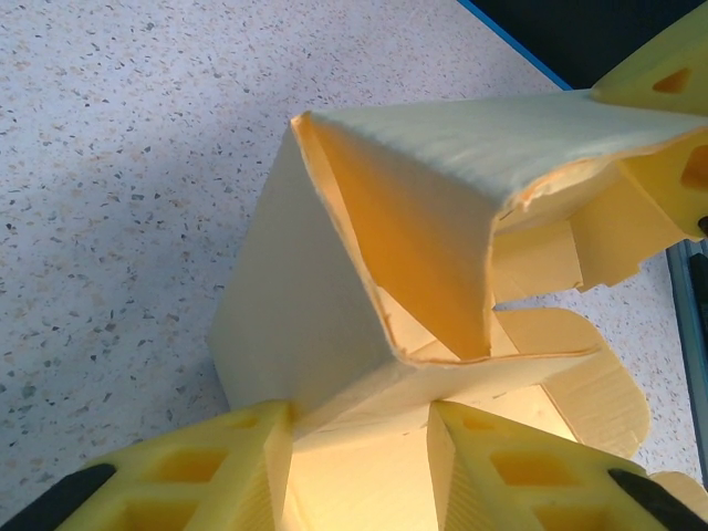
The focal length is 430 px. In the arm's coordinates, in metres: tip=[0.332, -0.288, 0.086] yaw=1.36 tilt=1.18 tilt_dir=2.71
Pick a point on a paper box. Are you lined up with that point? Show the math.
Paper box: at (332, 332)
Spot straight below the gripper: (359, 423)
Offset right in the image ≈ -0.018 m
Offset up in the image ≈ 0.005 m
Image right, in the arm's axes = (cos(yaw), sin(yaw)) = (cos(1.36), sin(1.36)) = (0.209, 0.978)
Image up, in the arm's axes = (-sin(yaw), cos(yaw)) = (-0.978, 0.209)
Move = offset right × image right + offset up × image up = -0.018 × (0.209, 0.978) + 0.005 × (-0.978, 0.209) = (-0.009, -0.017) m
Goal = tip + move = (0.332, -0.288) + (-0.009, -0.017) = (0.323, -0.305) m
Length of the move = √((-0.009)² + (-0.017)²) = 0.019 m
Lined up (within 0.02 m)? 0.019 < 0.02, so yes
